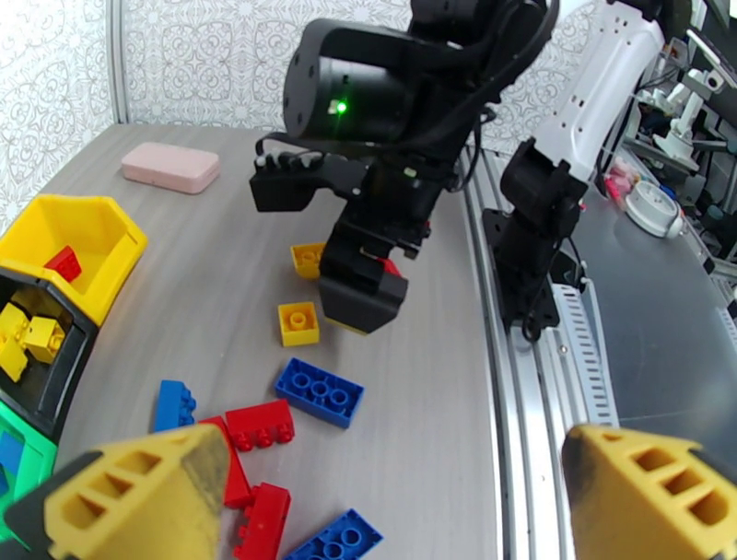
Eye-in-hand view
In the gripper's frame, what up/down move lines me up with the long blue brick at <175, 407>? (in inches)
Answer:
down: 4.5 in
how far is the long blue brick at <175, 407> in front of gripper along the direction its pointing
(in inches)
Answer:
4.1 in
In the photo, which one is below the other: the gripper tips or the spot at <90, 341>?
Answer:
the gripper tips
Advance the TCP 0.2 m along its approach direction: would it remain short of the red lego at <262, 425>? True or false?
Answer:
false
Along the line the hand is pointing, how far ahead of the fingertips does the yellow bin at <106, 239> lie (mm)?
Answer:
259 mm
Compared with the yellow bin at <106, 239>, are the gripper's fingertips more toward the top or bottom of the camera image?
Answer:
bottom
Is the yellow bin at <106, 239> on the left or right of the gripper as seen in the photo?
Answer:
left
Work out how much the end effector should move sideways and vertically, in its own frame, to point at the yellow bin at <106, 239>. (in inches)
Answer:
left: 12.3 in; down: 1.7 in
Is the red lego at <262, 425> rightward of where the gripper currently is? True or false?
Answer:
false
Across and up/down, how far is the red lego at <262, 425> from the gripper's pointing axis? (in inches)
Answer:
left: 3.5 in; down: 4.9 in
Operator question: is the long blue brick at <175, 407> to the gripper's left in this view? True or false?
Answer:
true
